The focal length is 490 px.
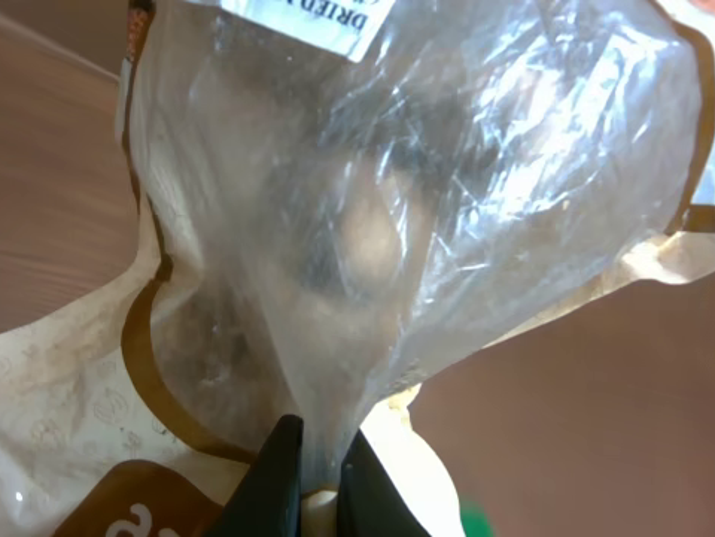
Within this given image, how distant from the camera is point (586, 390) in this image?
0.756 meters

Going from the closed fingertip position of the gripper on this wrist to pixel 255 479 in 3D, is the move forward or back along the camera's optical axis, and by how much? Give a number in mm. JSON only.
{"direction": "back", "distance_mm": 28}

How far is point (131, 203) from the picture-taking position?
1.825 ft

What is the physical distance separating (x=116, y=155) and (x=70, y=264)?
150 mm

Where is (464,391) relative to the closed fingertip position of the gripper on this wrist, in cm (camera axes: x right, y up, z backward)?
(15.0, -13.1, -56.8)

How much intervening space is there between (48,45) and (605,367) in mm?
922

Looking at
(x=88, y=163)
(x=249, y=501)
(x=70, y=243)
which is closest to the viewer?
(x=249, y=501)

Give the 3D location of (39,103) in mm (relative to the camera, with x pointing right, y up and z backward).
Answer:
(-383, 199, -551)

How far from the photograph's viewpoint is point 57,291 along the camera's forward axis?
0.489m

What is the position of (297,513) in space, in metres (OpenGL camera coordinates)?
(-0.009, -0.035, -0.069)

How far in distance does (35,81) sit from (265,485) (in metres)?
0.676

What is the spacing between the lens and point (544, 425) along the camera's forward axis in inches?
27.53

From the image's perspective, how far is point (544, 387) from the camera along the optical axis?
72.4cm

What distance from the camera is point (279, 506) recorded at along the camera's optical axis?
60mm

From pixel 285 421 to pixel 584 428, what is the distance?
75.4cm

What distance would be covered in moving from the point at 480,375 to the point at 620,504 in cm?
27.5

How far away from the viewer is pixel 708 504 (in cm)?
77.8

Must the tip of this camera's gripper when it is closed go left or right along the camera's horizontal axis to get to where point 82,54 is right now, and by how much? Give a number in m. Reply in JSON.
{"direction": "left", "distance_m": 0.351}

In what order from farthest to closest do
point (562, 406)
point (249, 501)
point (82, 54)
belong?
point (562, 406)
point (82, 54)
point (249, 501)

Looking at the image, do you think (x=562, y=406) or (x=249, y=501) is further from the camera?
(x=562, y=406)

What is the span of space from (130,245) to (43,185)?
0.117 m

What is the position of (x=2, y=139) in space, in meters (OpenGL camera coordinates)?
(-0.406, 0.147, -0.518)

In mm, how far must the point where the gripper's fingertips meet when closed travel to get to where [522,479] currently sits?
649

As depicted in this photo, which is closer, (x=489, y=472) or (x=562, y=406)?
(x=489, y=472)

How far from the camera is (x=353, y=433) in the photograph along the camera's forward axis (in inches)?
3.29

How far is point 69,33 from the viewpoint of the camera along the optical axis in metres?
0.585

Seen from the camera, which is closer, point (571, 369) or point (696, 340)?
point (571, 369)
